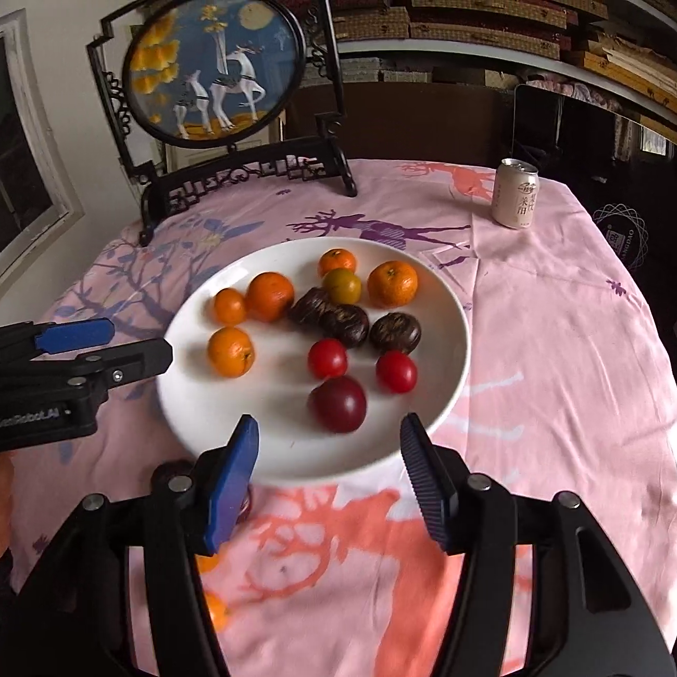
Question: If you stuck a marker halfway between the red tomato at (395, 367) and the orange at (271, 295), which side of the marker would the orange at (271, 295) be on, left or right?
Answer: left

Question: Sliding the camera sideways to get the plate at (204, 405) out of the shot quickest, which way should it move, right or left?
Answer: right

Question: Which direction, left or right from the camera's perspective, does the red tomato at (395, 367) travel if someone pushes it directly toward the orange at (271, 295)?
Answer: left

